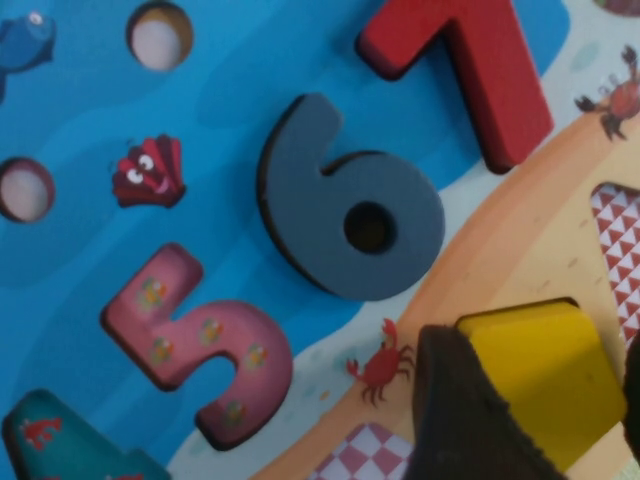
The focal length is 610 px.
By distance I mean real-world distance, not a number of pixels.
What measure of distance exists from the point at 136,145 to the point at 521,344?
8.0cm

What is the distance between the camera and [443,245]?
0.380 feet

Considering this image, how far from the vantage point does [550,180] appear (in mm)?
115

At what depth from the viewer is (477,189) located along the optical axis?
11.5 centimetres

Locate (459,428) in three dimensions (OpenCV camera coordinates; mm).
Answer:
(14, 19, 64)

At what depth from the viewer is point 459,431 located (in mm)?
63

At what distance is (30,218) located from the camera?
113 millimetres

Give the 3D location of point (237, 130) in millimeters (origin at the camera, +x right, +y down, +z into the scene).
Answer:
(-16, -21, 112)

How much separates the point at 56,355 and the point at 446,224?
7.8 centimetres

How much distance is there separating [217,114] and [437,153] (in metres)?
0.041

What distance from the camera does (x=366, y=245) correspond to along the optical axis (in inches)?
4.42

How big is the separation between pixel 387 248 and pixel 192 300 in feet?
0.127

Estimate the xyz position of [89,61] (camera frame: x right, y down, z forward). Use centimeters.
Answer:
(-4.2, -3.4, 11.1)

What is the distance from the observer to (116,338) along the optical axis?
0.385 ft

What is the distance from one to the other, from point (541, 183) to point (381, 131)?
0.104 feet

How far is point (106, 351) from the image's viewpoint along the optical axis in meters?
0.117

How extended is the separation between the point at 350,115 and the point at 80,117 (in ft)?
0.161

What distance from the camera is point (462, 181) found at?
0.114 metres
